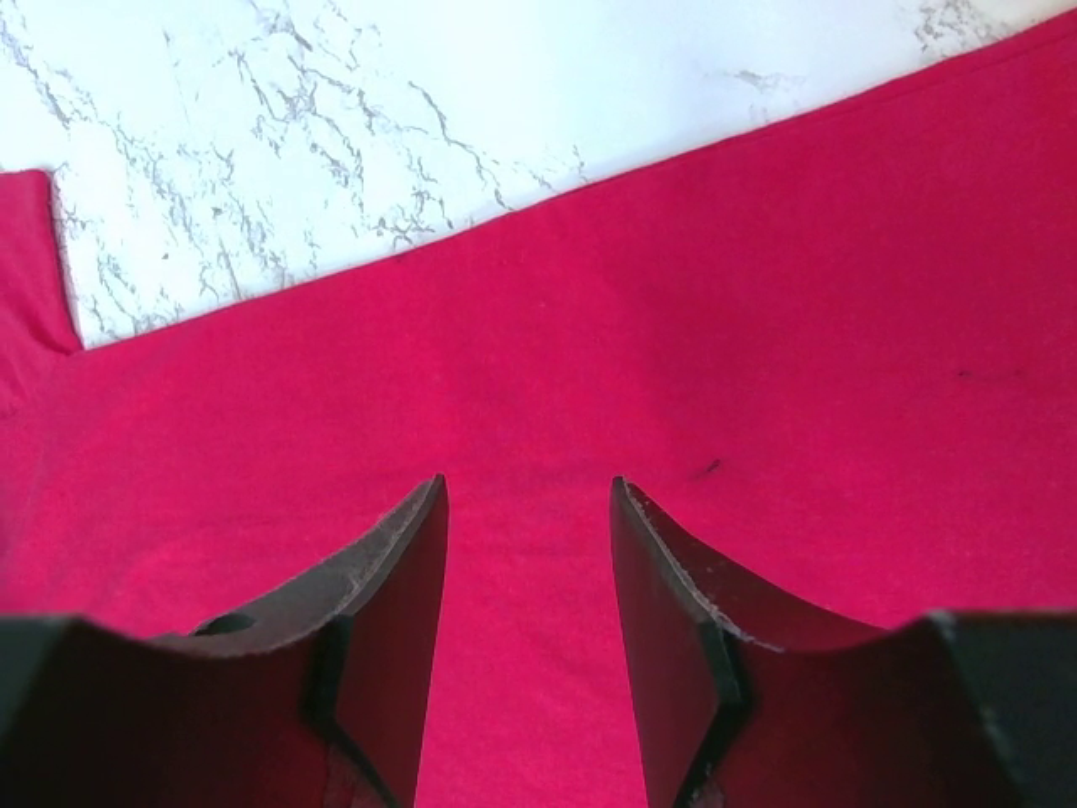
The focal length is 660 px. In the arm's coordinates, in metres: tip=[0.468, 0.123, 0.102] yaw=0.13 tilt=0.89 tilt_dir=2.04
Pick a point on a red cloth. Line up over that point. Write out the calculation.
Red cloth: at (825, 302)
Where the gripper would land: (621, 457)
Gap right in the picture ≈ 0.064 m
Gap up in the picture ≈ 0.050 m
Picture right, in the arm's axes = (cos(yaw), sin(yaw)) = (cos(0.13), sin(0.13)) = (0.992, 0.130)
Picture up, in the arm's axes = (-sin(yaw), cos(yaw)) = (-0.130, 0.992)
Move = gap right × picture right + gap up × picture up = 0.064 × (0.992, 0.130) + 0.050 × (-0.130, 0.992) = (0.057, 0.058) m
New position = tip + move = (0.468, 0.123) + (0.057, 0.058) = (0.525, 0.181) m
Distance to move = √(0.057² + 0.058²) = 0.081 m
Lined up before moving (within 0.02 m)? 0.081 ≥ 0.02, so no
